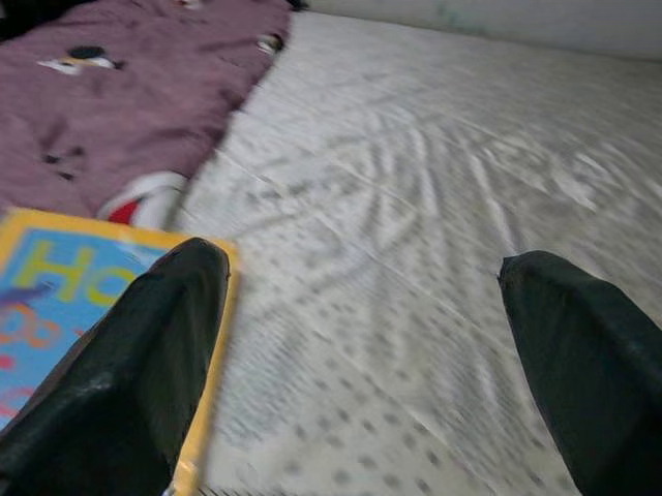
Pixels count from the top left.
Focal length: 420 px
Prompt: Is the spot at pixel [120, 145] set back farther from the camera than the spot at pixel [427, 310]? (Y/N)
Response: Y

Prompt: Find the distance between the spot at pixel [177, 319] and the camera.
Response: The z-distance from the camera to the spot at pixel [177, 319] is 0.069 m.

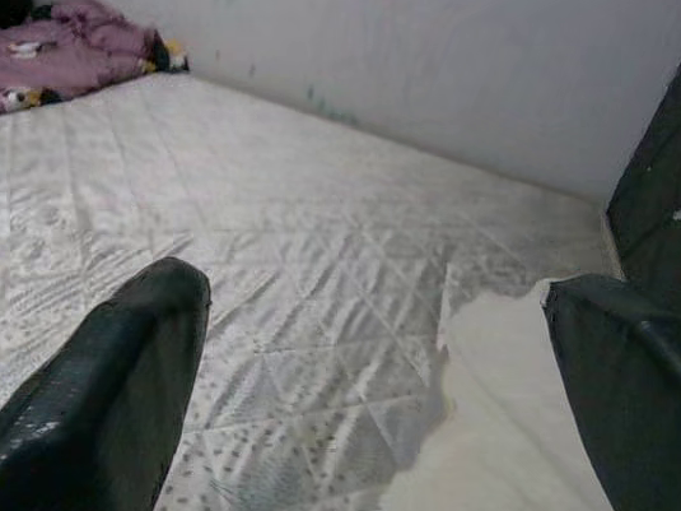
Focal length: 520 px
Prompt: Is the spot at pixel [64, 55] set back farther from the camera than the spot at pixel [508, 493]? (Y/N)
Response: Y

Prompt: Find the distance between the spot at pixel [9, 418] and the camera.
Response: The z-distance from the camera to the spot at pixel [9, 418] is 0.055 m.

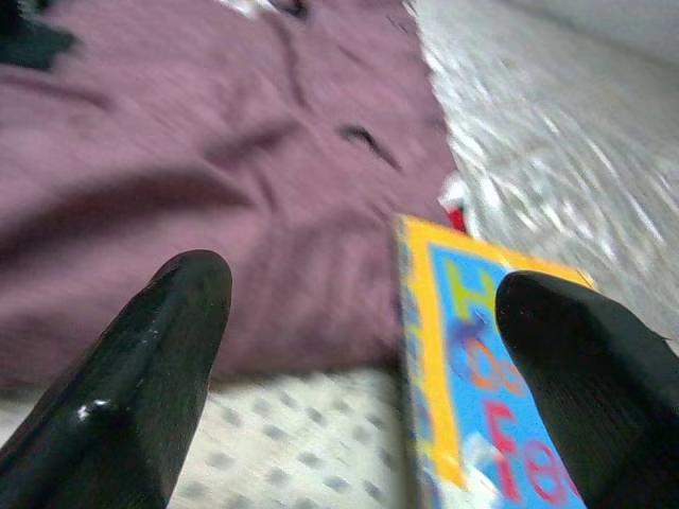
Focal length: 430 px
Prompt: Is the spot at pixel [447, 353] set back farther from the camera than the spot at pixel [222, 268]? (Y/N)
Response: Y

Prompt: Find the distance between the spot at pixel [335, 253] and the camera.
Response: The z-distance from the camera to the spot at pixel [335, 253] is 0.224 m.

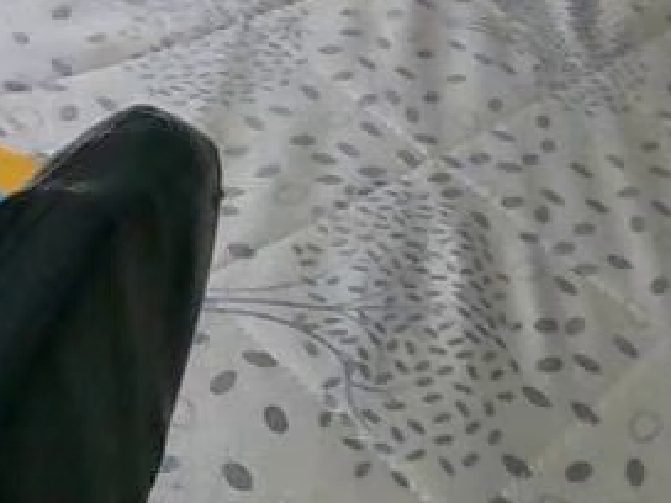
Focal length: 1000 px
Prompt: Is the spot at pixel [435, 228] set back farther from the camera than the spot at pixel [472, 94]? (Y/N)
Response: N

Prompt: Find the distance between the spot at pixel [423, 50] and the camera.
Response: The z-distance from the camera to the spot at pixel [423, 50] is 0.388 m.

